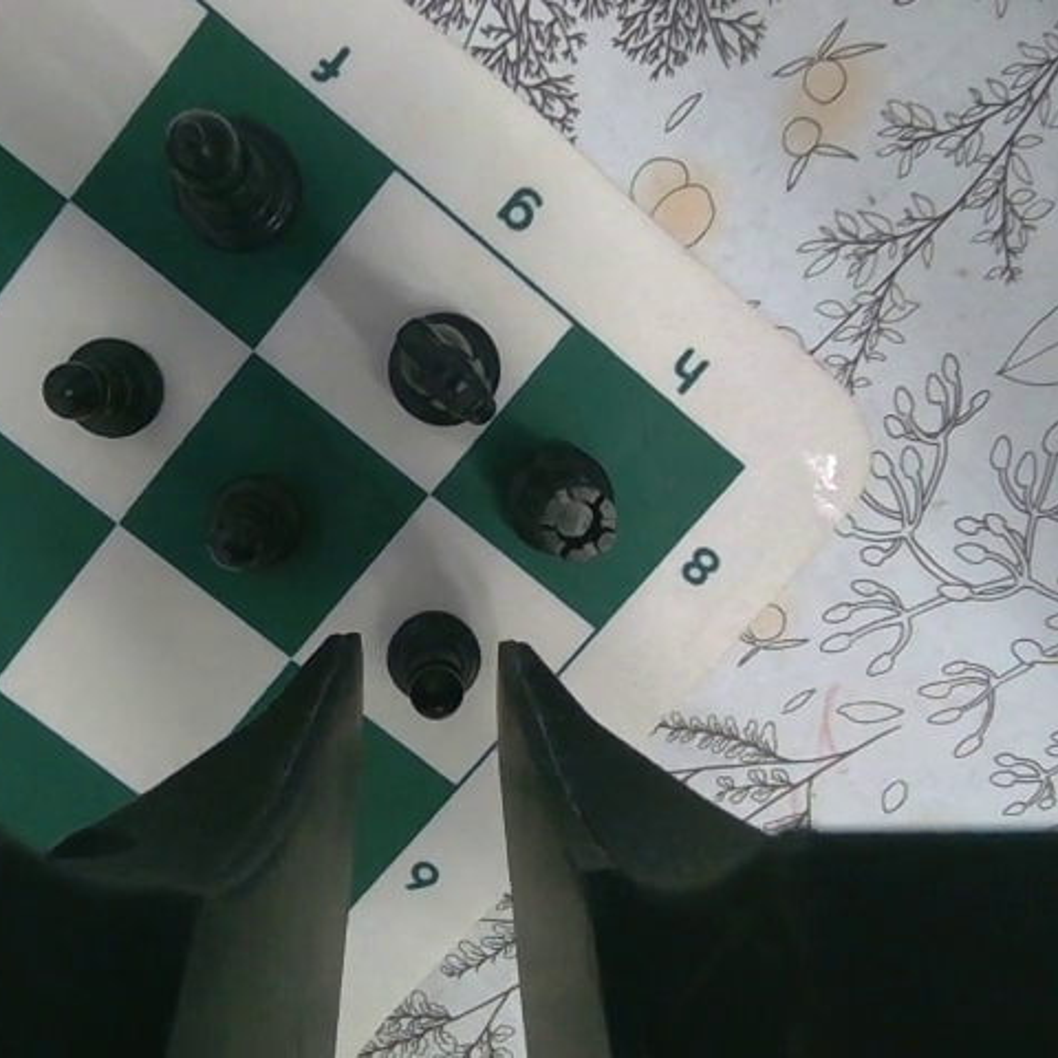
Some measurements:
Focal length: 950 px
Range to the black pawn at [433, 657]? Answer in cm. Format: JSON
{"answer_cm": 15.8}

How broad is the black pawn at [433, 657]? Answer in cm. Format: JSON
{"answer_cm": 1.6}

